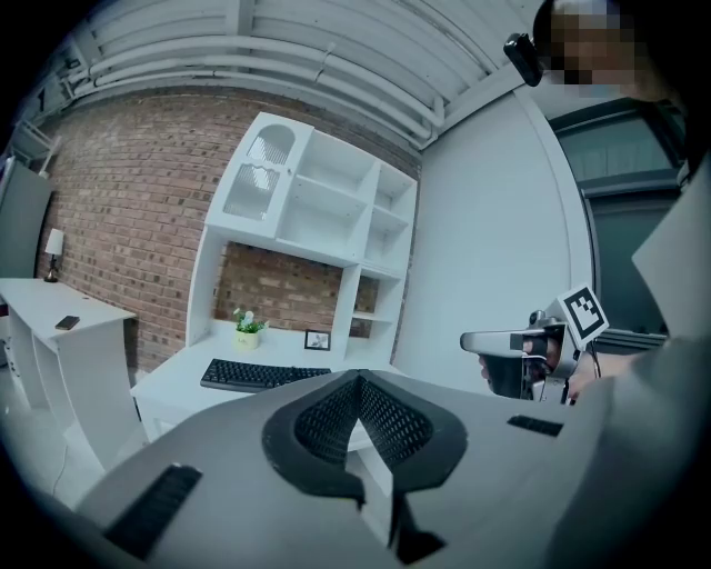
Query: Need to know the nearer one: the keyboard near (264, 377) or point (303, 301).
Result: The keyboard near (264, 377)
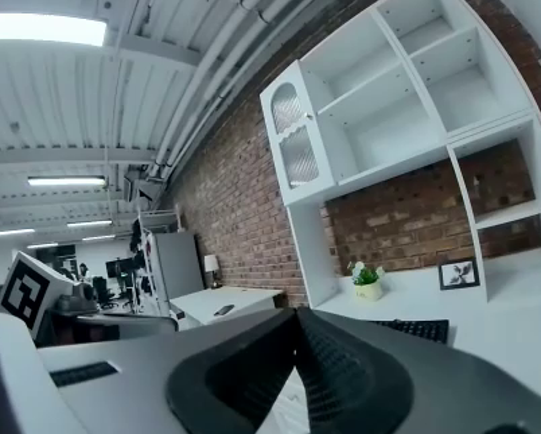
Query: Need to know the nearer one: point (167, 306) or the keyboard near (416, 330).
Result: The keyboard near (416, 330)
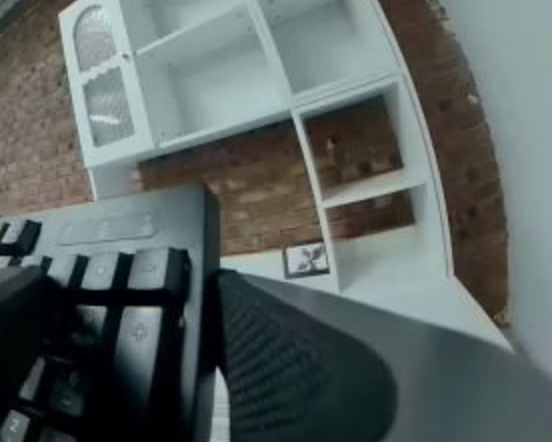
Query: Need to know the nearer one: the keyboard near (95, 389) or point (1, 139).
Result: The keyboard near (95, 389)
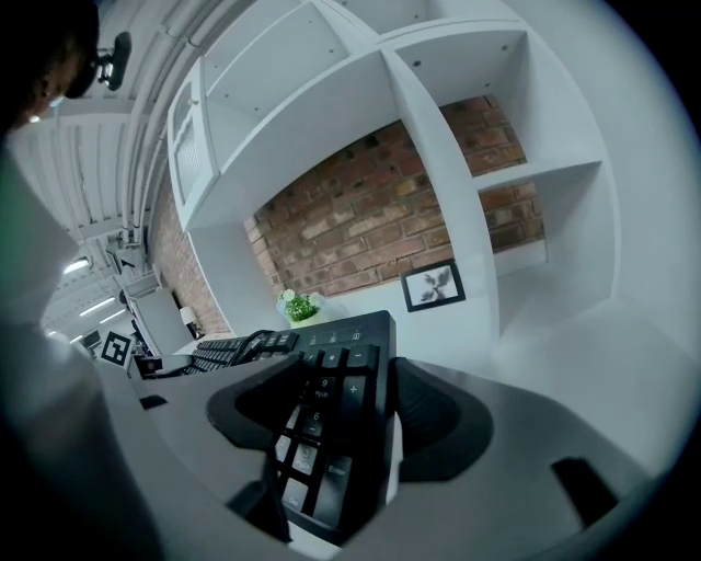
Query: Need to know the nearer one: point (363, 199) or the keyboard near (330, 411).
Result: The keyboard near (330, 411)
